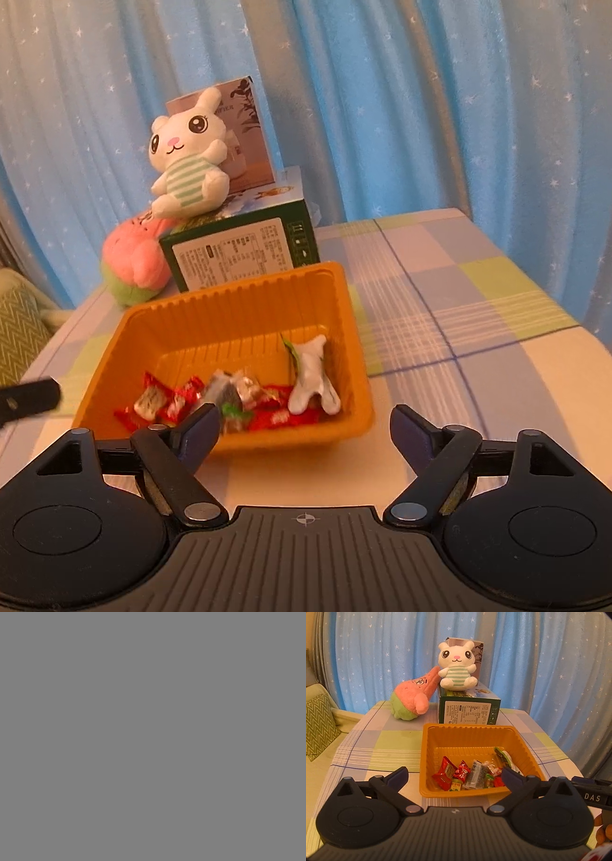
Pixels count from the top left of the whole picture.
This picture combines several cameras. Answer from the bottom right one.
Compute the depth difference, the smaller upright box located at (x=478, y=650) minus the orange plastic tray located at (x=470, y=734). Answer in centimetres.
6.9 centimetres
With the dark green carton located at (x=468, y=709) as zero, what's the depth of point (x=393, y=629)? Answer in centimetres.
13.4 centimetres
How far off is the checked tablecloth located at (x=386, y=744) from whoever took this picture? Answer in centimetres.
40.1 centimetres
